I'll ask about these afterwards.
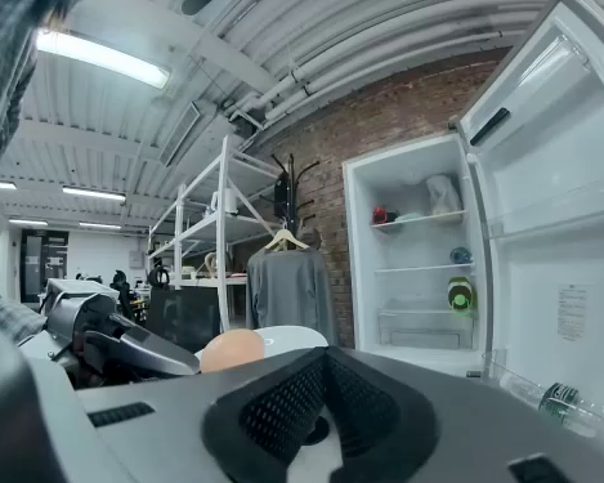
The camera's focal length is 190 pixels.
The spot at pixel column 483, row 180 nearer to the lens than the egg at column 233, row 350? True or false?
false
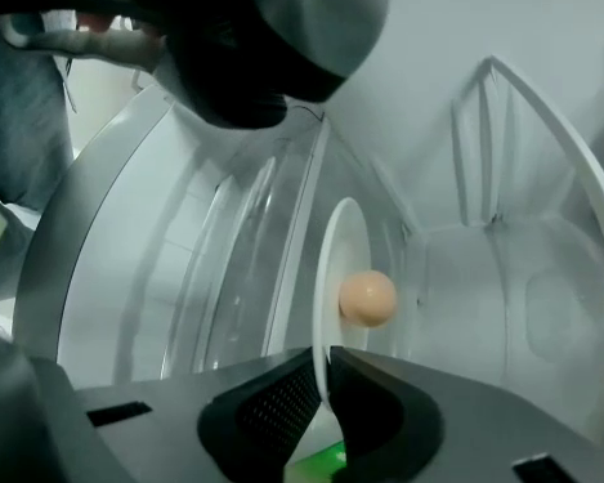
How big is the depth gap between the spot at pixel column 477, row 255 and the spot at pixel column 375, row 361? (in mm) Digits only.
169
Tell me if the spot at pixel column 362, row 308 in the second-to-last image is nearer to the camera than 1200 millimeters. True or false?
true
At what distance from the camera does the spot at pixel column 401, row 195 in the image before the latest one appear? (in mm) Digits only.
916
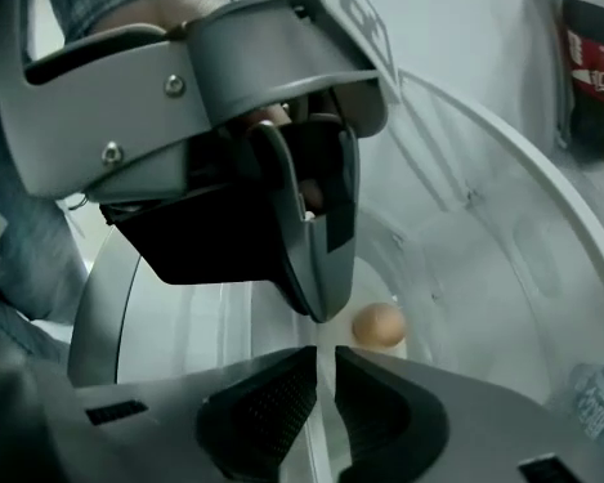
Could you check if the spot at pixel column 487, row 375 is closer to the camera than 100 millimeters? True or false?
false
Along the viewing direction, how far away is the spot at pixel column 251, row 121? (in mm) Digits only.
76
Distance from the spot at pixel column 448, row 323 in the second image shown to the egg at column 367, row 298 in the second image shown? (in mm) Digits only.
241
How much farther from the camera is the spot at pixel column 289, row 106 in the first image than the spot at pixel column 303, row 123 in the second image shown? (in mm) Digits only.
1365
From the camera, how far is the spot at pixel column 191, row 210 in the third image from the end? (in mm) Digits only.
2048
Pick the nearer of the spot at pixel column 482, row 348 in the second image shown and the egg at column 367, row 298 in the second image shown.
egg at column 367, row 298 in the second image shown
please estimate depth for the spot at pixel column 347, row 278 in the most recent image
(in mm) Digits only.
115
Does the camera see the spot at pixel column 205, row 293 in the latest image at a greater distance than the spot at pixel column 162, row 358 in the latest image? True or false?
true
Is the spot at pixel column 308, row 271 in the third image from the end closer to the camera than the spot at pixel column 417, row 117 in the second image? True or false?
false
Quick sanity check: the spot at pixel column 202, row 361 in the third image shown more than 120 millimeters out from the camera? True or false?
true
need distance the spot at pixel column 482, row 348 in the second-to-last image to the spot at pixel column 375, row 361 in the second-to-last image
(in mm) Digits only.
270
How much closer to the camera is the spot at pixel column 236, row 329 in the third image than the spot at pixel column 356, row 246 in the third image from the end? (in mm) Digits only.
507
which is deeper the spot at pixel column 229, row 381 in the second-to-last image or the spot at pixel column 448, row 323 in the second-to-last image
spot at pixel column 448, row 323 in the second-to-last image
